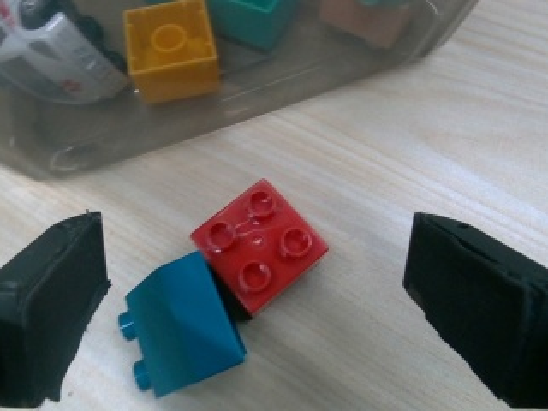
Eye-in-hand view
Q1. Looking at the picture, what's the actual width of the red brick at 259,242?
A1. Roughly 1.2 inches

Q2. Between the blue brick at 182,333 and the red brick at 259,242, what's the distance?
A2. Roughly 1.4 inches

